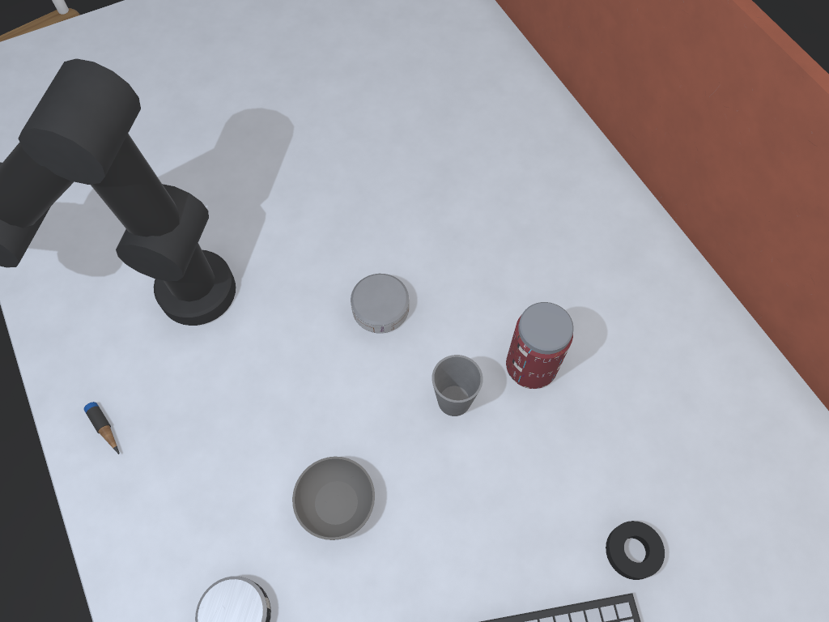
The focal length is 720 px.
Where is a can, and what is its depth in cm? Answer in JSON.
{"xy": [380, 303], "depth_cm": 103.3}
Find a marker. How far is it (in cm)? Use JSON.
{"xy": [100, 423], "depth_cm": 97.1}
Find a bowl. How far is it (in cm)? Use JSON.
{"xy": [333, 498], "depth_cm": 94.0}
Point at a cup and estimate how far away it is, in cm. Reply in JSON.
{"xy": [457, 384], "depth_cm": 100.4}
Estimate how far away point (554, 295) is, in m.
1.078
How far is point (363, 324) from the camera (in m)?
1.034
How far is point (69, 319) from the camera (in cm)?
106.2
